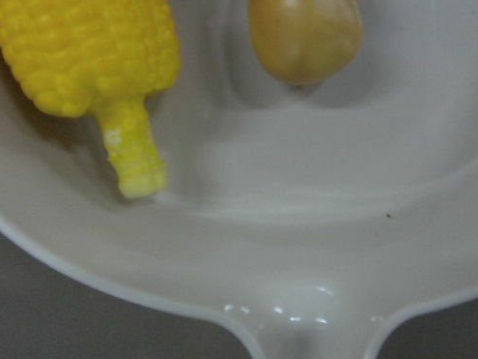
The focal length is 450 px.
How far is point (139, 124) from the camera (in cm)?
15.2
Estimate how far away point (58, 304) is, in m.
0.181
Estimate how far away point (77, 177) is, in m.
0.162
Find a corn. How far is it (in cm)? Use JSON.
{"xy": [70, 33], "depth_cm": 13.3}
